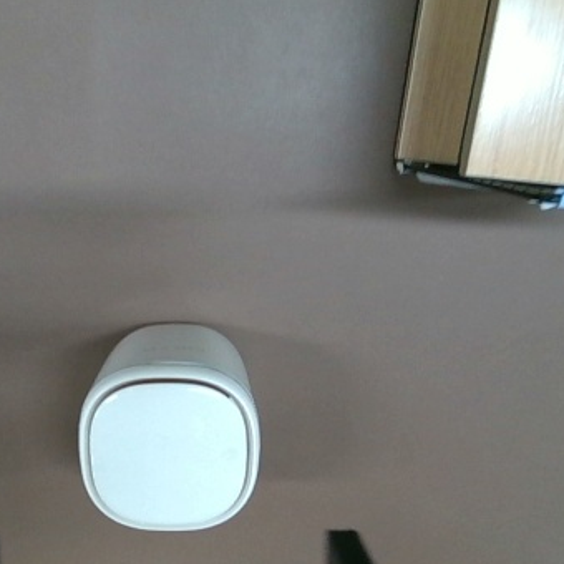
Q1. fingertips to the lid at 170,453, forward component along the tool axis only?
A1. 0.308 m or so.

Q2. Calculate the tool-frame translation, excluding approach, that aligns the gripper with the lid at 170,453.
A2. Move the gripper 0.020 m to the left and 0.090 m down.

